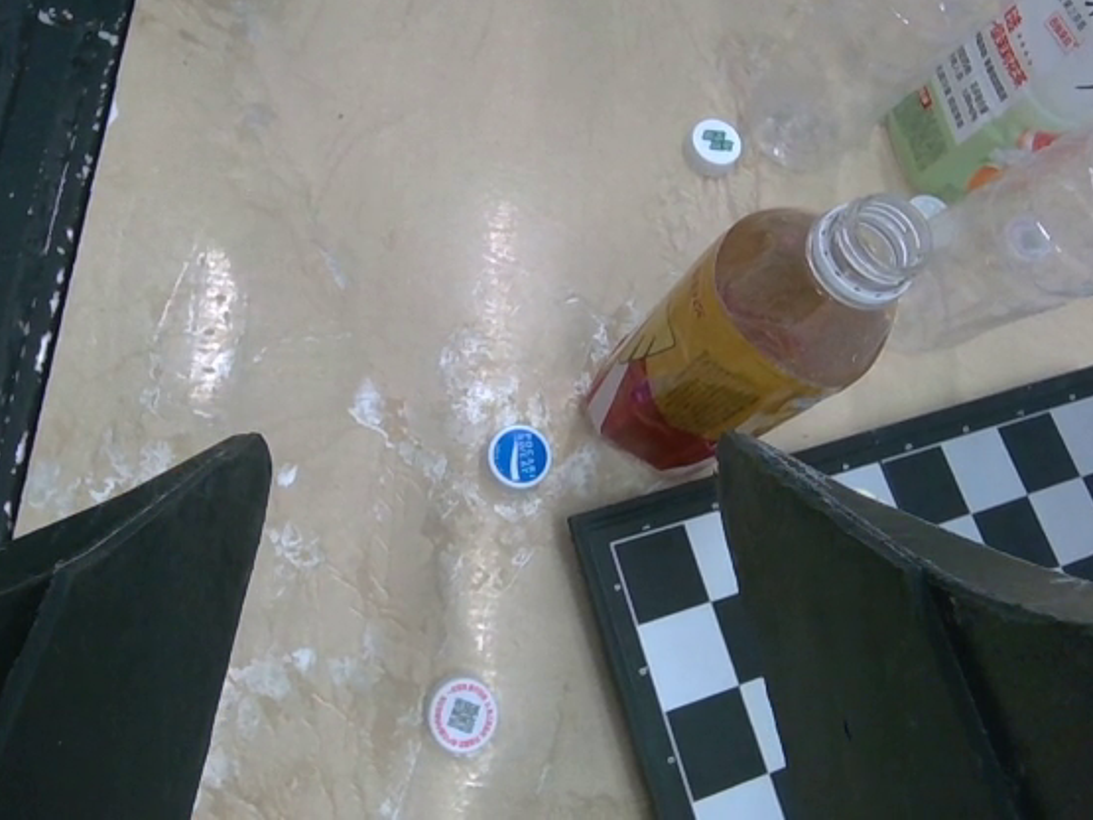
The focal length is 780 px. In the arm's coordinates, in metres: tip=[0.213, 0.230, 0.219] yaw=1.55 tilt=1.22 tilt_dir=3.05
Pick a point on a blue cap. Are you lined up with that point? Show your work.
Blue cap: pixel (518, 456)
Going straight down, the gripper lands at: (410, 553)
Offset right in the picture ~ 0.045 m
Offset up in the picture ~ 0.041 m
Picture right, in the arm's axes = (cos(yaw), sin(yaw)) = (cos(1.55), sin(1.55)) = (0.021, 1.000)
Picture up, in the arm's axes = (-sin(yaw), cos(yaw)) = (-1.000, 0.021)
Move = offset right * picture right + offset up * picture up = 0.045 * (0.021, 1.000) + 0.041 * (-1.000, 0.021) = (-0.040, 0.046) m
Target = tip + move = (0.213, 0.230) + (-0.040, 0.046) = (0.173, 0.276) m
Length of the move = sqrt((-0.040)**2 + 0.046**2) = 0.061 m
Lined up (within 0.02 m)? 0.061 >= 0.02, so no
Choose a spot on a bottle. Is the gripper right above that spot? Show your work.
Bottle: pixel (778, 318)
Going straight down, the gripper lands at: (410, 553)
Offset right in the picture ~ 0.097 m
Offset up in the picture ~ 0.056 m
Picture right, in the arm's axes = (cos(yaw), sin(yaw)) = (cos(1.55), sin(1.55)) = (0.021, 1.000)
Picture up, in the arm's axes = (-sin(yaw), cos(yaw)) = (-1.000, 0.021)
Move = offset right * picture right + offset up * picture up = 0.097 * (0.021, 1.000) + 0.056 * (-1.000, 0.021) = (-0.054, 0.098) m
Target = tip + move = (0.213, 0.230) + (-0.054, 0.098) = (0.159, 0.328) m
Length of the move = sqrt((-0.054)**2 + 0.098**2) = 0.112 m
Lined up (within 0.02 m)? 0.112 >= 0.02, so no
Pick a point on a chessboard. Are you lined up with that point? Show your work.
Chessboard: pixel (1009, 470)
Going straight down, the gripper lands at: (410, 553)
Offset right in the picture ~ 0.292 m
Offset up in the picture ~ 0.041 m
Picture right, in the arm's axes = (cos(yaw), sin(yaw)) = (cos(1.55), sin(1.55)) = (0.021, 1.000)
Picture up, in the arm's axes = (-sin(yaw), cos(yaw)) = (-1.000, 0.021)
Move = offset right * picture right + offset up * picture up = 0.292 * (0.021, 1.000) + 0.041 * (-1.000, 0.021) = (-0.035, 0.293) m
Target = tip + move = (0.213, 0.230) + (-0.035, 0.293) = (0.178, 0.523) m
Length of the move = sqrt((-0.035)**2 + 0.293**2) = 0.295 m
Lined up (within 0.02 m)? 0.295 >= 0.02, so no
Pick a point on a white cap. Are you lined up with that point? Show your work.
White cap: pixel (711, 144)
Going straight down, the gripper lands at: (410, 553)
Offset right in the picture ~ 0.155 m
Offset up in the picture ~ 0.216 m
Picture right, in the arm's axes = (cos(yaw), sin(yaw)) = (cos(1.55), sin(1.55)) = (0.021, 1.000)
Picture up, in the arm's axes = (-sin(yaw), cos(yaw)) = (-1.000, 0.021)
Move = offset right * picture right + offset up * picture up = 0.155 * (0.021, 1.000) + 0.216 * (-1.000, 0.021) = (-0.213, 0.160) m
Target = tip + move = (0.213, 0.230) + (-0.213, 0.160) = (0.000, 0.390) m
Length of the move = sqrt((-0.213)**2 + 0.160**2) = 0.266 m
Lined up (within 0.02 m)? 0.266 >= 0.02, so no
